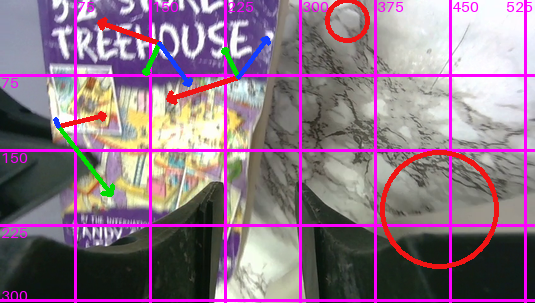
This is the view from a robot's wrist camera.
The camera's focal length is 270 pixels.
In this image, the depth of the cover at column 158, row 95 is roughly 0.151 m.
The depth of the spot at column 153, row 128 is 0.159 m.
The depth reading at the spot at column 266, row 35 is 0.129 m.
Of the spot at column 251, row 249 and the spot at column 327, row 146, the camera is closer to the spot at column 327, row 146.
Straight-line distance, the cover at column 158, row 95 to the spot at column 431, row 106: 0.152 m.
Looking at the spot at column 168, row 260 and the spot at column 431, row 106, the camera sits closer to the spot at column 168, row 260.
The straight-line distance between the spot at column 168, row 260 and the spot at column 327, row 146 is 0.150 m.
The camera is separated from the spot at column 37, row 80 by 0.382 m.
